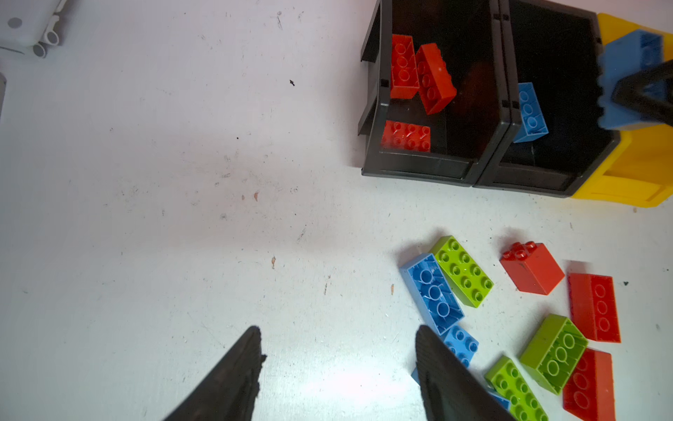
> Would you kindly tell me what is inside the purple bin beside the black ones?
The bin beside the black ones is actually yellow, not purple.
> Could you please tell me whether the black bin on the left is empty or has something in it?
It has something in it.
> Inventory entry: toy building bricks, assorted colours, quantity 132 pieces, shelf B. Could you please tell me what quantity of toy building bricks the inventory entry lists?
The entry lists 132 pieces.
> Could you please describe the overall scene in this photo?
Toy building bricks in red, blue and green are scattered on a worn white surface, near black bins and a yellow one. Some bricks are already inside the black bins. Dark gripper fingers reach in from the bottom edge, and a blue brick is held by a dark gripper near the yellow bin.
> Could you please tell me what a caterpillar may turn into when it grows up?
A caterpillar grows up to become a butterfly or a moth.
> What depth would a depth sensor at the camera report for the point at (396, 298)? Say it as you would aloud.
two hundred forty-two millimetres
> Quick one: depth of the blue lego at pixel (432, 292)? Say it as you would aloud.
two hundred thirty-four millimetres
> Tell me which of the point at (450, 235) and the point at (578, 202) sits nearer to the lens.
the point at (450, 235)
